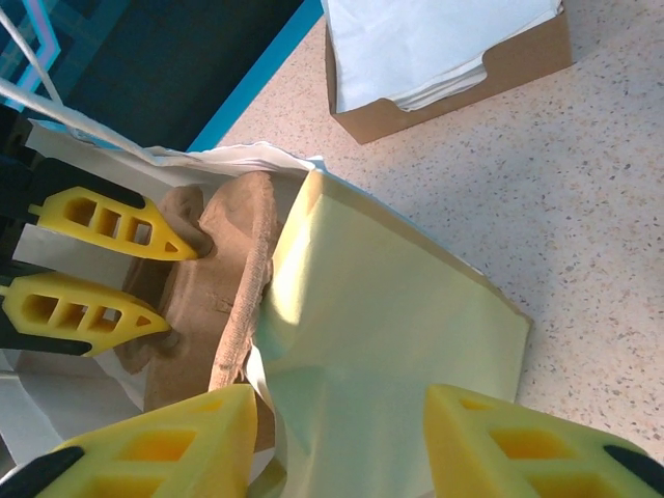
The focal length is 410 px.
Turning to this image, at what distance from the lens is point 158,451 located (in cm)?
7.2

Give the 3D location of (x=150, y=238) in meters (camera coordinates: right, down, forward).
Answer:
(-0.079, -0.007, 0.175)

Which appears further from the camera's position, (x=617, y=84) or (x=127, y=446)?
(x=617, y=84)

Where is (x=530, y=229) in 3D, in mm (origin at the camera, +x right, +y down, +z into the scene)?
(154, -18, 315)

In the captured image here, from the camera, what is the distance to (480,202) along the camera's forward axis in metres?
0.344

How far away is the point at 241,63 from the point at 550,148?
0.477 metres

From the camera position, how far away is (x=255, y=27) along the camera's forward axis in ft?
1.942

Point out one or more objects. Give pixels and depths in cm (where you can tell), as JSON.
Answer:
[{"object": "pale yellow bag wall", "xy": [394, 311]}, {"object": "carrier", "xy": [223, 270], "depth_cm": 17.7}]

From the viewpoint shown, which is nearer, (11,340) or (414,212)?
(11,340)

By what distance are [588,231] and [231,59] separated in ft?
1.767

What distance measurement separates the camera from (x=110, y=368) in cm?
19.4

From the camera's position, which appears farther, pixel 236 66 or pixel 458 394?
pixel 236 66

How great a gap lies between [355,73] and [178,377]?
348 mm

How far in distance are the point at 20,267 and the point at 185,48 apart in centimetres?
51.1

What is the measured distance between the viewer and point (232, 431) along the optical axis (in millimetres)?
74

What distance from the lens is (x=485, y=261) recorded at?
0.327m

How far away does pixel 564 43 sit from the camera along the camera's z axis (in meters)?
0.314

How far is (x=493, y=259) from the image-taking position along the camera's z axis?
1.063 feet
